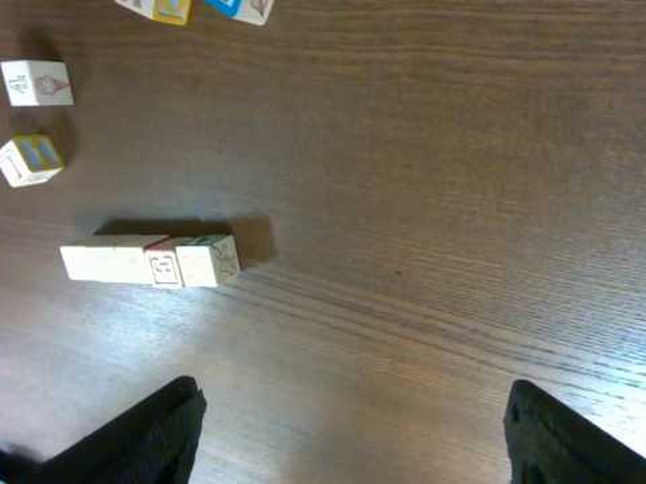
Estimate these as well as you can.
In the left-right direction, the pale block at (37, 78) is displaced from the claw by 22.7 centimetres left.
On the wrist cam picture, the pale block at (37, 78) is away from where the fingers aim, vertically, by 4.9 centimetres up.
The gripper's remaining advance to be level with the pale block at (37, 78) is 25.6 centimetres.
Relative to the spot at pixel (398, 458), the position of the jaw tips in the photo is higher.
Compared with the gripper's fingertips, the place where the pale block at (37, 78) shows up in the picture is higher.
